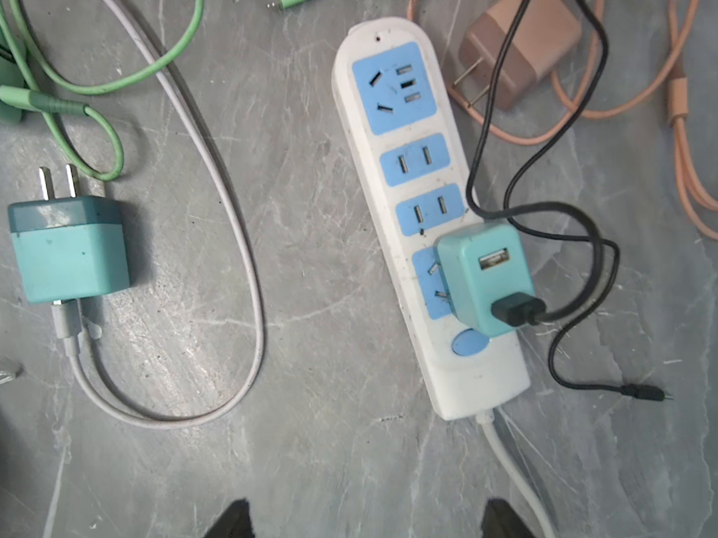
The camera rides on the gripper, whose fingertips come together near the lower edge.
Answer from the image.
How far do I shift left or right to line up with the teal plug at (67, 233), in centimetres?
left: 14.4 centimetres
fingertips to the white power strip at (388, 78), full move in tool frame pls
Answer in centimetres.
right: 0.7 centimetres, up: 8.4 centimetres and forward: 15.7 centimetres
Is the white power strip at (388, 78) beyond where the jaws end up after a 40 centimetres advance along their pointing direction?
no
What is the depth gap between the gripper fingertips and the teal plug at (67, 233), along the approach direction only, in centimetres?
around 12.0 centimetres
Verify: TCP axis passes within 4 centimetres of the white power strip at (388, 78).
no
